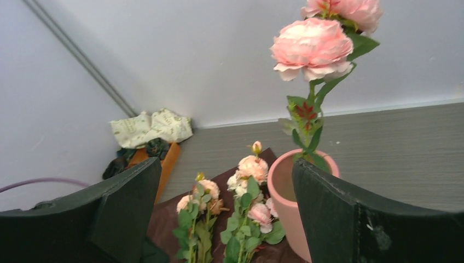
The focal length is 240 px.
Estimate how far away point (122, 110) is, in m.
0.972
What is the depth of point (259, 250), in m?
0.516
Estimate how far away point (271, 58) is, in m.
0.649
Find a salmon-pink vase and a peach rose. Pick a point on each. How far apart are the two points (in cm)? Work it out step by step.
Salmon-pink vase: pixel (279, 180), depth ≈ 32.3 cm
Peach rose: pixel (311, 47), depth ≈ 20.9 cm
Offset across the image ≈ 13.9 cm
Depth offset = 32.3 - 20.9 = 11.4 cm
Total distance = √(offset across the image² + depth offset²) = √(13.9² + 11.4²) = 18.0 cm
